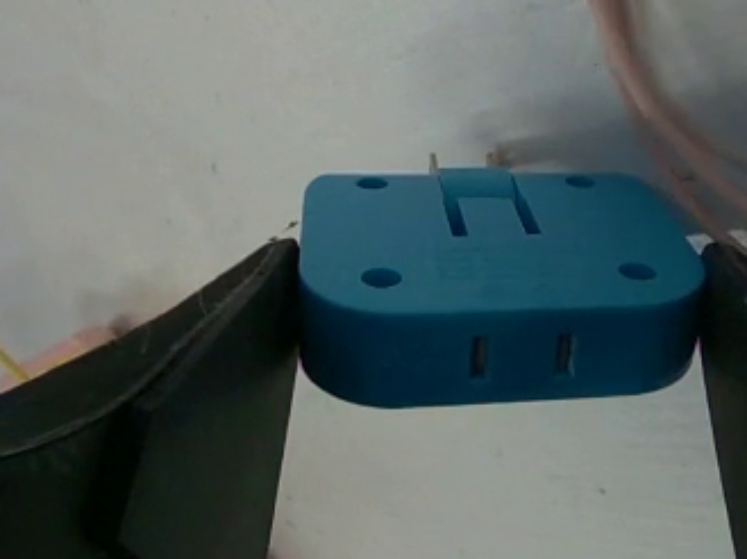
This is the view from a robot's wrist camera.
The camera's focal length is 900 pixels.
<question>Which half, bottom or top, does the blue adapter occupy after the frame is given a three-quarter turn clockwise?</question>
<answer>top</answer>
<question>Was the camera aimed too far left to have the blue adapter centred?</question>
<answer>yes</answer>
